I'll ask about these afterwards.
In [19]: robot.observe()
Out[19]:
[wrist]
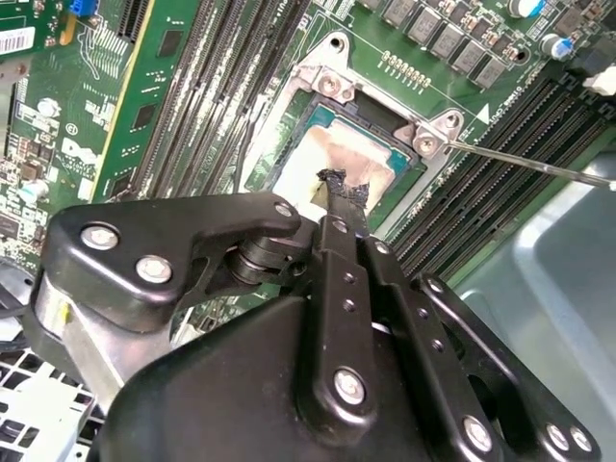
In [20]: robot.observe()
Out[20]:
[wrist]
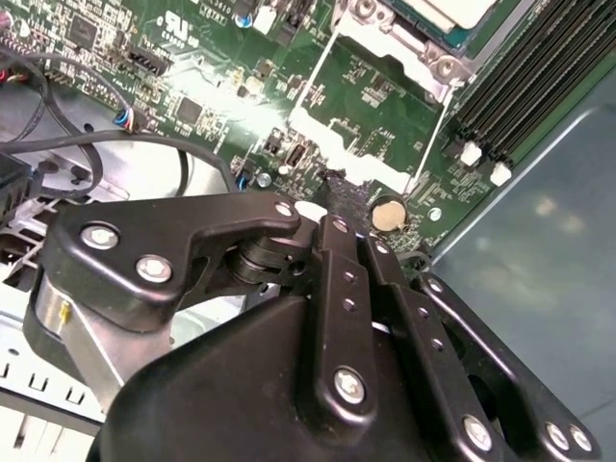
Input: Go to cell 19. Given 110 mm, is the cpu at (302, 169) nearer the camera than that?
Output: No.
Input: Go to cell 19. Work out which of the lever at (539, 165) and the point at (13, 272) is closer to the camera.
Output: Going with the lever at (539, 165).
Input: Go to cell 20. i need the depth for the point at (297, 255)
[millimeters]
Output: About 115 mm.
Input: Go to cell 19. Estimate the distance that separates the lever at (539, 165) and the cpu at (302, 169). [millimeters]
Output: My estimate is 87 mm.
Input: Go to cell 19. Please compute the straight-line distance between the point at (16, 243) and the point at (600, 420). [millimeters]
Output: approx 269 mm
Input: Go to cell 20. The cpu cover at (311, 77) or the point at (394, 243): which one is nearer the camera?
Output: It looks like the cpu cover at (311, 77) is nearer.
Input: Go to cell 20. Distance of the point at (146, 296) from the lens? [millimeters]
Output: Depth: 66 mm.
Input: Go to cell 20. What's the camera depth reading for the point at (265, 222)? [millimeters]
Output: It's about 106 mm away.
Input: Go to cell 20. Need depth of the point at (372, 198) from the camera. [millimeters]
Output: Maybe 220 mm.
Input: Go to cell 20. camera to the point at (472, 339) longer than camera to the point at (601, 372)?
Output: No.
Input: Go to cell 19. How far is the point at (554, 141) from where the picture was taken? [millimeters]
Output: Roughly 155 mm.
